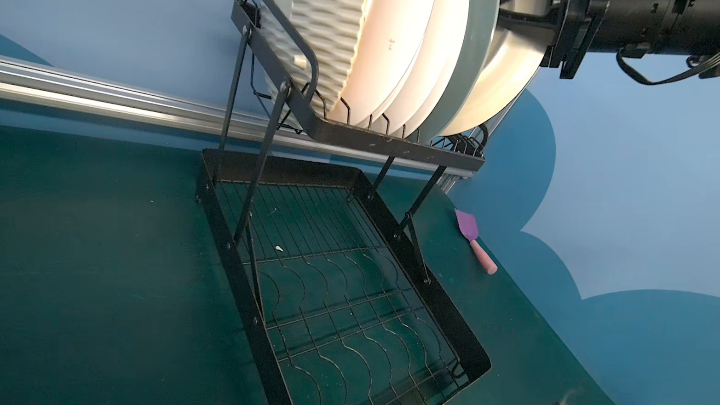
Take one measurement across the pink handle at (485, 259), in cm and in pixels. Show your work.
Real size ~ 8.6 cm
Edge pixels: (472, 241), (494, 272)
Size in pixels = sqrt((494 - 472)**2 + (272 - 241)**2) = 38 px
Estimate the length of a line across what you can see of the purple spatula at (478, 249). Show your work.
Real size ~ 17.7 cm
Edge pixels: (461, 211), (490, 274)
Size in pixels = sqrt((490 - 461)**2 + (274 - 211)**2) = 69 px
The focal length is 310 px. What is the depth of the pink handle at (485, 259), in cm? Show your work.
Depth = focal length * real size / size in pixels = 310 * 8.6 / 38 = 70.2 cm
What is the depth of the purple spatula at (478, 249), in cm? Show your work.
Depth = focal length * real size / size in pixels = 310 * 17.7 / 69 = 79.5 cm
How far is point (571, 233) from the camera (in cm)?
71.9
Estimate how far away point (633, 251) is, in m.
0.643
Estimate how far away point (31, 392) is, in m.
0.239
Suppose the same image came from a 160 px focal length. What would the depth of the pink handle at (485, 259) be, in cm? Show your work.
Depth = focal length * real size / size in pixels = 160 * 8.6 / 38 = 36.2 cm
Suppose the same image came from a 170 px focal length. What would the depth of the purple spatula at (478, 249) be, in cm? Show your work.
Depth = focal length * real size / size in pixels = 170 * 17.7 / 69 = 43.6 cm
